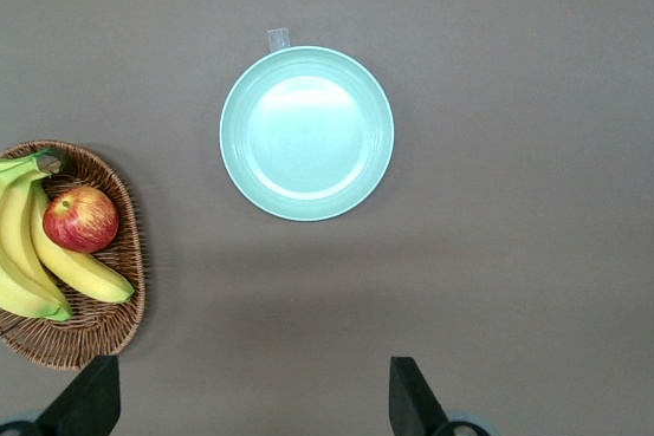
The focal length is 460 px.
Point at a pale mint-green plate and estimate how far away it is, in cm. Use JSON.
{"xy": [306, 132], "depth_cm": 54.0}
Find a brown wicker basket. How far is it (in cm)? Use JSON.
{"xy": [121, 325], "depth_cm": 55.6}
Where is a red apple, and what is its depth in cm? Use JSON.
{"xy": [81, 218], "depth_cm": 49.7}
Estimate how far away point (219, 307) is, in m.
0.572
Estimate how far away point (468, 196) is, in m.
0.544
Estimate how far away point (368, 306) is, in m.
0.564
